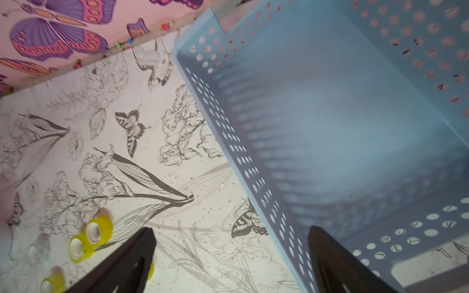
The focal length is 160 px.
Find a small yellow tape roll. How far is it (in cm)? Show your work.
Position in the image: (98, 231)
Edge pixels: (86, 235), (112, 227)
Size in the image = sqrt((112 - 86)^2 + (235 - 227)^2) = 27 px
Actual size: about 5.2 cm
Depth = focal length * actual size / size in the image = 160 * 5.2 / 27 = 30.8 cm
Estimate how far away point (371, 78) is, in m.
0.198
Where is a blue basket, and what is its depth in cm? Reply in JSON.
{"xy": [336, 111], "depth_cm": 20.7}
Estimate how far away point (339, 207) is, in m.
0.197
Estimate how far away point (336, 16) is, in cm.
21.6
